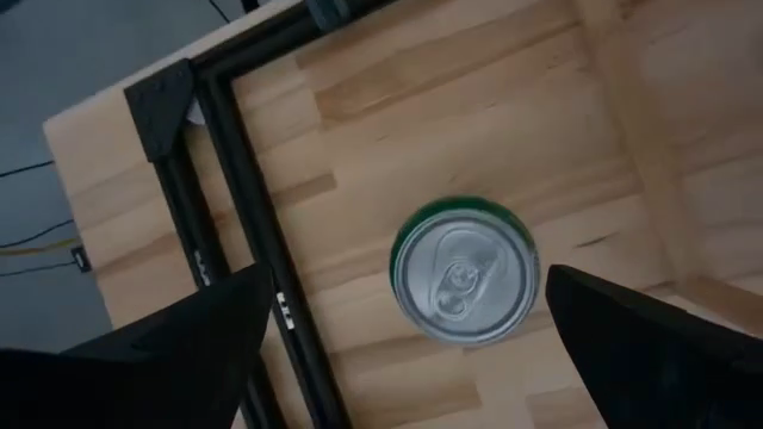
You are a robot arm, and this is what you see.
[request] aligned with the grey can @ <465, 272> within 0.6 in?
[reply] nope
